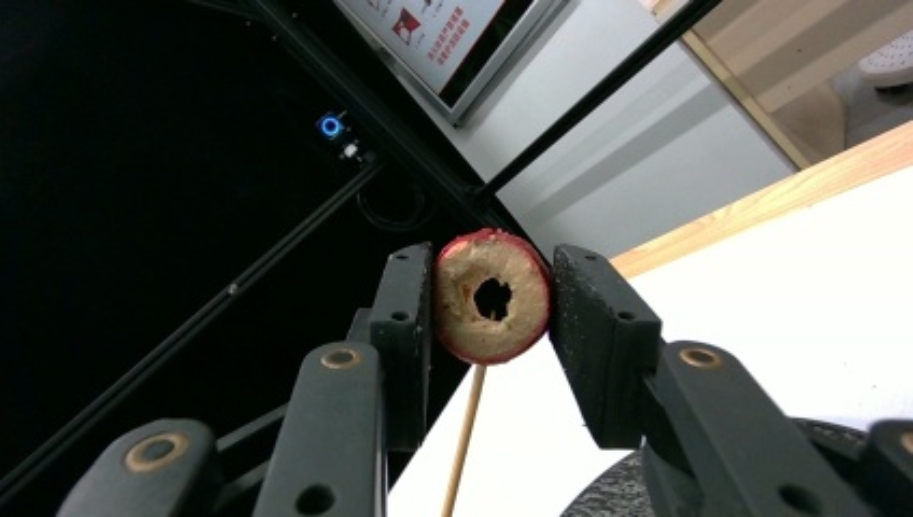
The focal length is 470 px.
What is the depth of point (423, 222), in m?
1.63
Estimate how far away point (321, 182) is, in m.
1.47
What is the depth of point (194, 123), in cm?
129.5
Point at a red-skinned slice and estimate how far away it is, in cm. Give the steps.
Position in the image: (489, 266)
Endpoints: (492, 229), (492, 362)
Apparent size = 362 - 229 = 133 px
Actual size: about 3.1 cm
Distance = focal length * actual size / apparent size = 470 * 3.1 / 133 = 11.0 cm
